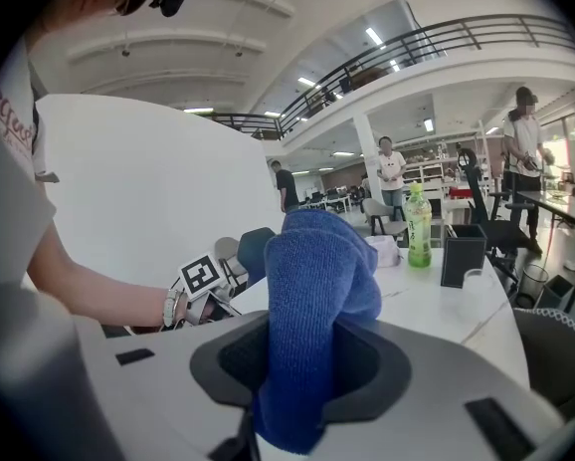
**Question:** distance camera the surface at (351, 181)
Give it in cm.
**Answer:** About 679 cm.

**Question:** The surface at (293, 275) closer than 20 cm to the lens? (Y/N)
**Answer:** Y.

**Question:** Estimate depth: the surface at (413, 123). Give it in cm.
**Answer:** About 274 cm.

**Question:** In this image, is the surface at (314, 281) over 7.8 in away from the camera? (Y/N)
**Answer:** N.

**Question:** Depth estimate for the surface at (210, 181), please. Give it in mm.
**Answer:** About 1768 mm.

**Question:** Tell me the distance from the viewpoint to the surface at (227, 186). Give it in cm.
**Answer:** About 191 cm.

